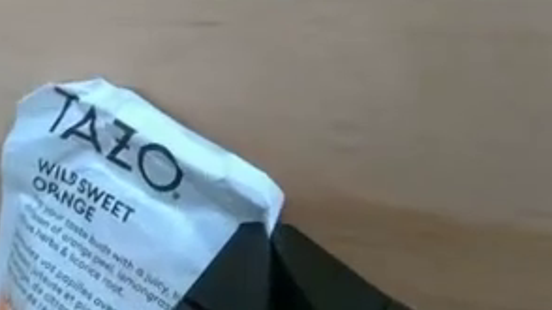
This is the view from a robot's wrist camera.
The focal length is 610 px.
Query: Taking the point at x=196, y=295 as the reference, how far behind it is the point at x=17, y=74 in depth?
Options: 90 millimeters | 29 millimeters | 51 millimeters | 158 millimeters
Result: 51 millimeters
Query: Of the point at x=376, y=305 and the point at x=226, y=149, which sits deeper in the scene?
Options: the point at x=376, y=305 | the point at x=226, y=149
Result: the point at x=226, y=149
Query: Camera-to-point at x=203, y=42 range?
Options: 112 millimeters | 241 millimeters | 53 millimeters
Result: 112 millimeters
